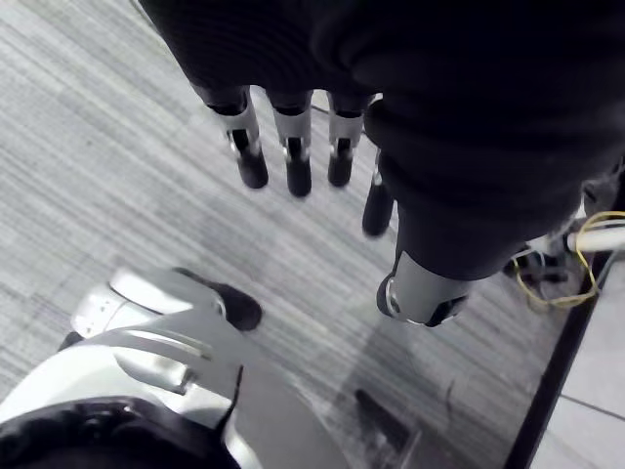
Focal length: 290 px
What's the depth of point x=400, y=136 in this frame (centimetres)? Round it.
7 cm
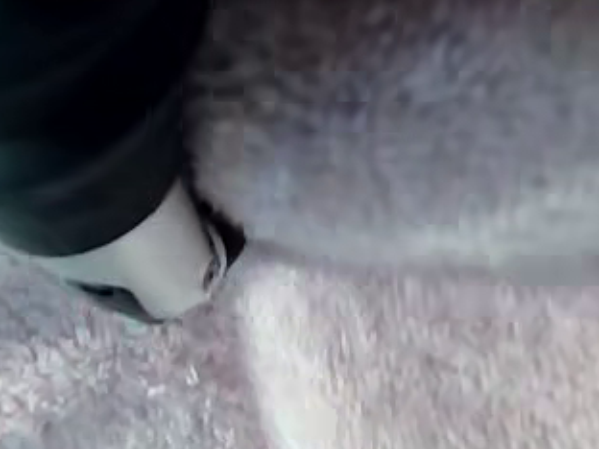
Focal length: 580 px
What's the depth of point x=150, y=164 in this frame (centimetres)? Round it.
9 cm
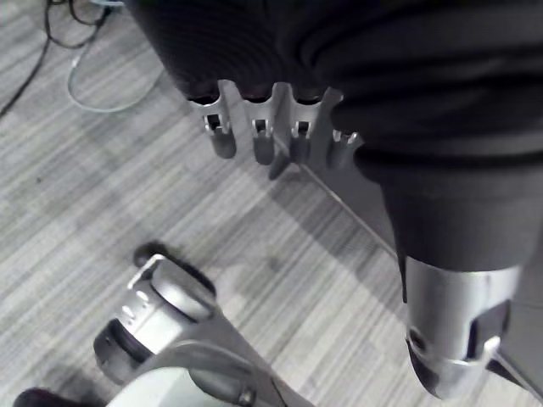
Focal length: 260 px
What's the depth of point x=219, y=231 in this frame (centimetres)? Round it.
58 cm
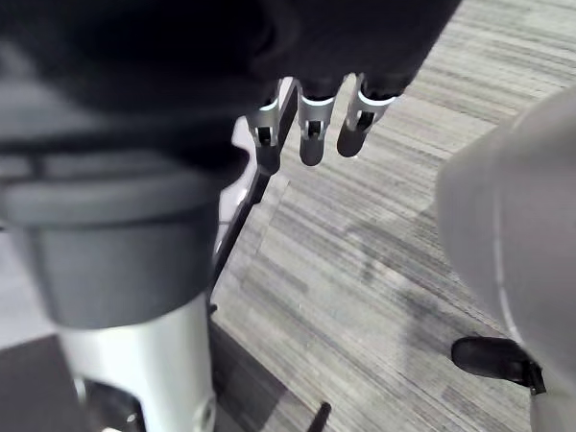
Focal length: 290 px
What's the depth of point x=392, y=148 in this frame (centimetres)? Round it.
66 cm
